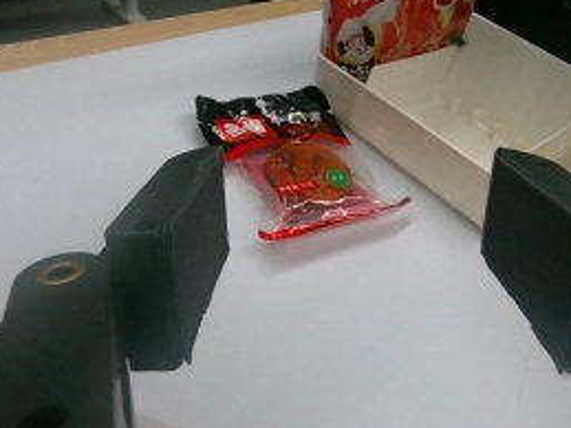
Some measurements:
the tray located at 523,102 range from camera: 16 inches.
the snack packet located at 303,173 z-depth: 13 inches.
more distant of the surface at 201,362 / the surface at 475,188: The surface at 475,188.
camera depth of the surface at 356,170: 14 inches.
